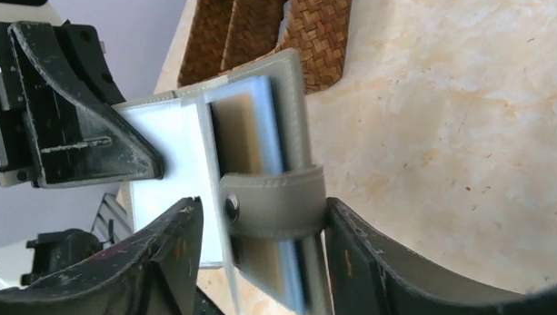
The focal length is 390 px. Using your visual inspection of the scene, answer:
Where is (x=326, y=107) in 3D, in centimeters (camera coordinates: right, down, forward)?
(4.6, -4.8, 38.2)

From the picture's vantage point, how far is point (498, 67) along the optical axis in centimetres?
26.7

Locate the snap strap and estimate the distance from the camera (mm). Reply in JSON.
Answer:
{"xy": [272, 202], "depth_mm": 127}

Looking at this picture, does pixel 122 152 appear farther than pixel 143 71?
No

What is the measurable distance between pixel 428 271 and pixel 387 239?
0.88 inches

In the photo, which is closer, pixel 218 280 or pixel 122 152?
pixel 122 152

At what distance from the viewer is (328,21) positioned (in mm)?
365

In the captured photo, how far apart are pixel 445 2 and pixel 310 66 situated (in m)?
0.12

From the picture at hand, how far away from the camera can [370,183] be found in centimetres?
32.0

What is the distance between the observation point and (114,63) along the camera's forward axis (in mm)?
738

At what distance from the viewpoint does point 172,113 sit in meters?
0.20

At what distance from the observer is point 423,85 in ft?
1.01

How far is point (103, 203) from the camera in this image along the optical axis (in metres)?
0.78

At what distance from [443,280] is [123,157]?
0.19m

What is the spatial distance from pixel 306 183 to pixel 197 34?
1.339ft

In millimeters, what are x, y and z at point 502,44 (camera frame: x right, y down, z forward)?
(154, -78, 270)

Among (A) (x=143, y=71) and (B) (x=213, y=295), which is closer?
(B) (x=213, y=295)

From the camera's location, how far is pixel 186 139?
0.20 m
